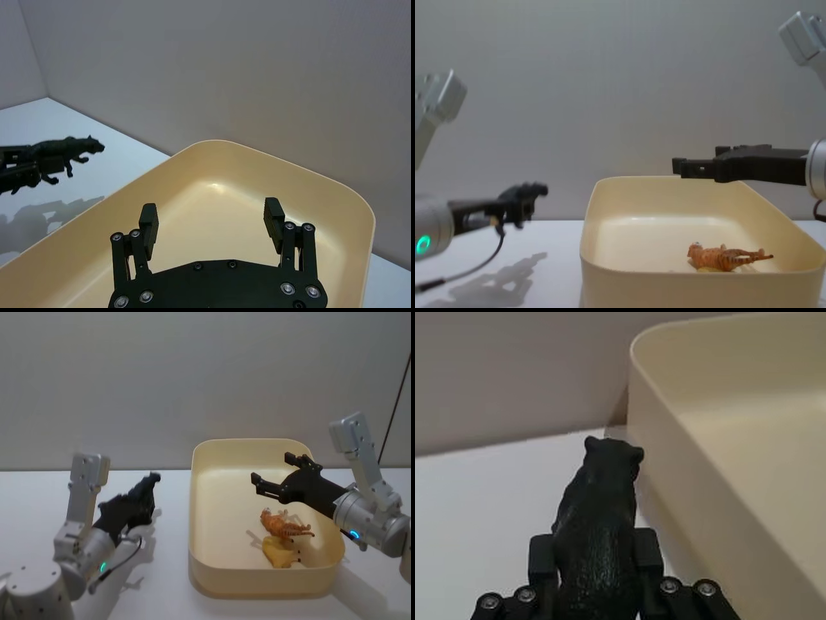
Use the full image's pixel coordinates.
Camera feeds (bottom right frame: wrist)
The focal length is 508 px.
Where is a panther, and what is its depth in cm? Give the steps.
Position in the image: (597, 525)
Edge pixels: (553, 544), (633, 546)
Size in pixels = sqrt((633 - 553)^2 + (546 - 544)^2) = 80 px
Real size: about 2.5 cm
Depth = focal length * real size / size in pixels = 508 * 2.5 / 80 = 15.9 cm
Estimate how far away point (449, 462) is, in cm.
34.3
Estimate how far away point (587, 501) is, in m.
0.169
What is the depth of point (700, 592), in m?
0.148
